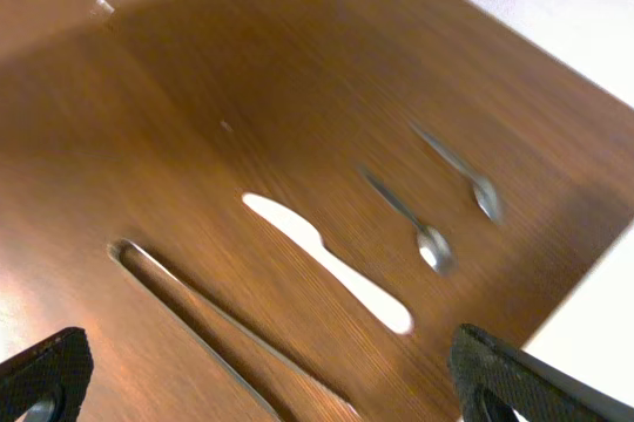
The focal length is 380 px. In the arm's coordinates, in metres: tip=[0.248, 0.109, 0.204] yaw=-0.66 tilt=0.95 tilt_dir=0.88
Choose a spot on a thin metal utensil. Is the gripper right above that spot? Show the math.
Thin metal utensil: at (123, 244)
Going straight down, the gripper lands at: (256, 392)
Offset right in the picture: about -0.119 m
Offset up in the picture: about 0.115 m
Picture right, in the arm's axes = (cos(yaw), sin(yaw)) = (cos(-0.66), sin(-0.66)) = (0.790, -0.613)
Picture up, in the arm's axes = (-sin(yaw), cos(yaw)) = (0.613, 0.790)
Move = offset right * picture right + offset up * picture up = -0.119 * (0.790, -0.613) + 0.115 * (0.613, 0.790) = (-0.024, 0.164) m
New position = tip + move = (0.248, 0.109) + (-0.024, 0.164) = (0.224, 0.273) m
Length of the move = sqrt((-0.024)^2 + 0.164^2) = 0.166 m
Lined up (within 0.02 m)? 0.166 >= 0.02, so no
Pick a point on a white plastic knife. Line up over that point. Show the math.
White plastic knife: at (384, 306)
Going straight down, the gripper lands at: (256, 392)
Offset right in the picture: about 0.105 m
Offset up in the picture: about 0.066 m
Picture right, in the arm's axes = (cos(yaw), sin(yaw)) = (cos(-0.66), sin(-0.66)) = (0.790, -0.613)
Picture up, in the arm's axes = (-sin(yaw), cos(yaw)) = (0.613, 0.790)
Move = offset right * picture right + offset up * picture up = 0.105 * (0.790, -0.613) + 0.066 * (0.613, 0.790) = (0.123, -0.012) m
New position = tip + move = (0.248, 0.109) + (0.123, -0.012) = (0.371, 0.097) m
Length of the move = sqrt(0.123^2 + (-0.012)^2) = 0.124 m
Lined up already (within 0.02 m)? 0.124 >= 0.02, so no
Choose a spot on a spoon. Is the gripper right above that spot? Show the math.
Spoon: at (433, 247)
Going straight down, the gripper lands at: (256, 392)
Offset right in the picture: about 0.155 m
Offset up in the picture: about 0.119 m
Picture right, in the arm's axes = (cos(yaw), sin(yaw)) = (cos(-0.66), sin(-0.66)) = (0.790, -0.613)
Picture up, in the arm's axes = (-sin(yaw), cos(yaw)) = (0.613, 0.790)
Move = offset right * picture right + offset up * picture up = 0.155 * (0.790, -0.613) + 0.119 * (0.613, 0.790) = (0.195, -0.001) m
New position = tip + move = (0.248, 0.109) + (0.195, -0.001) = (0.443, 0.108) m
Length of the move = sqrt(0.195^2 + (-0.001)^2) = 0.195 m
Lined up (within 0.02 m)? 0.195 >= 0.02, so no
